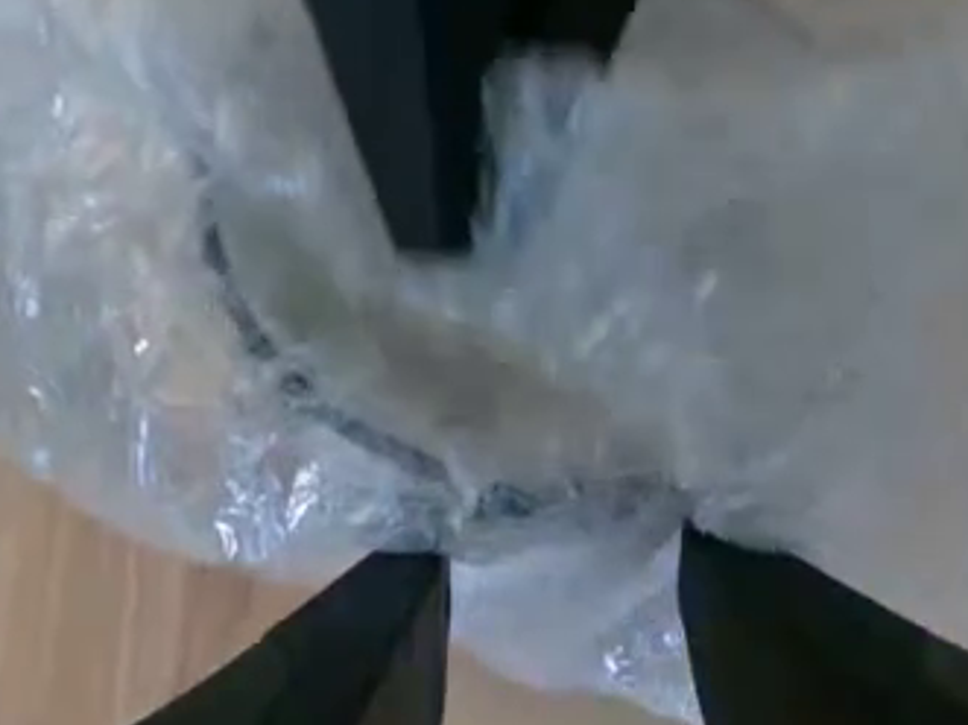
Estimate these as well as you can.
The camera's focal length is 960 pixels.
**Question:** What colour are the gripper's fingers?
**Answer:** The gripper's fingers are black.

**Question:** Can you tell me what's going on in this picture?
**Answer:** Black gripper fingers reach into a crinkled, shiny, translucent plastic-like wrapping with a dark curved line showing in it, above a light brown wood-look surface.

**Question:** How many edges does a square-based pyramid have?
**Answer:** A square-based pyramid has eight edges.

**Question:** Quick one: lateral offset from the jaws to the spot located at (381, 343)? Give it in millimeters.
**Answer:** left by 22

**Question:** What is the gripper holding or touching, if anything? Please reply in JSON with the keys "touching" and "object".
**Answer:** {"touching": true, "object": "crinkled translucent plastic-like wrapping"}

